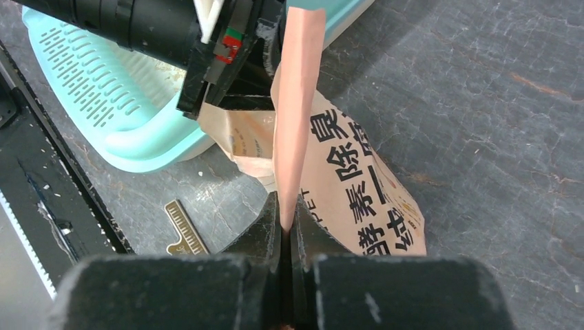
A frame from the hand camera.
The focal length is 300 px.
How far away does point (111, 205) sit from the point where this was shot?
approx. 447 mm
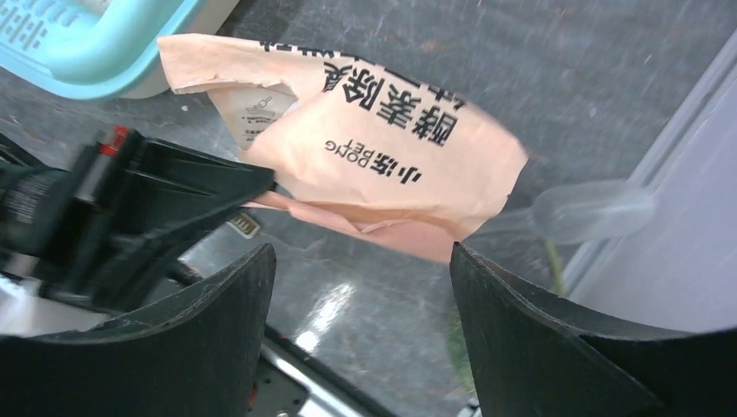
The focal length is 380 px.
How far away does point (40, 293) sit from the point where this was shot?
approx. 198 mm
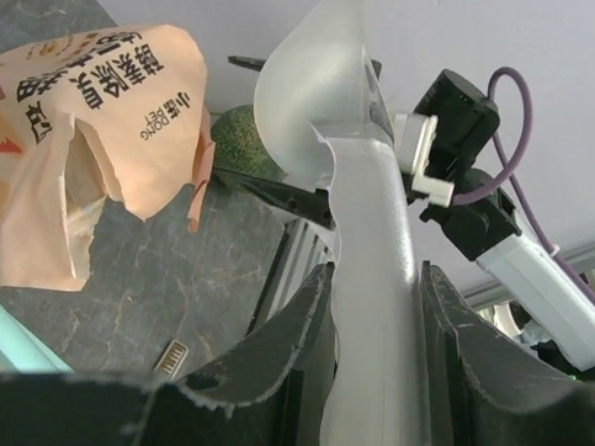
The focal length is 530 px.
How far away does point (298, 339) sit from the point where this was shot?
approx. 92 mm
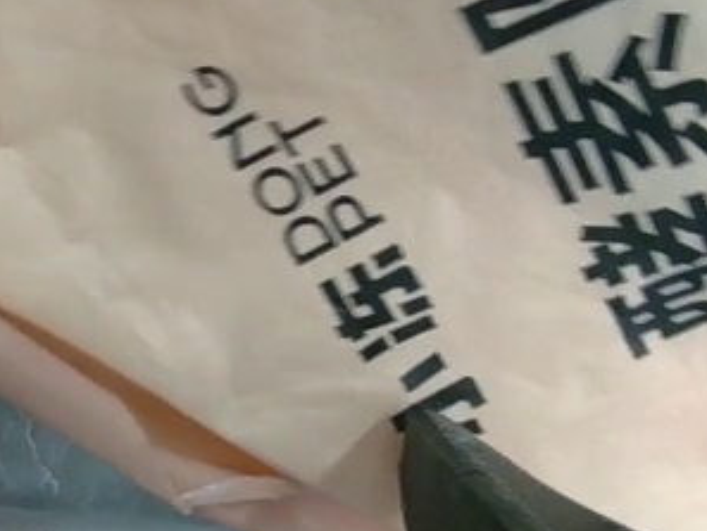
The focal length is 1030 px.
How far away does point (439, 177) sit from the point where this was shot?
approx. 131 mm
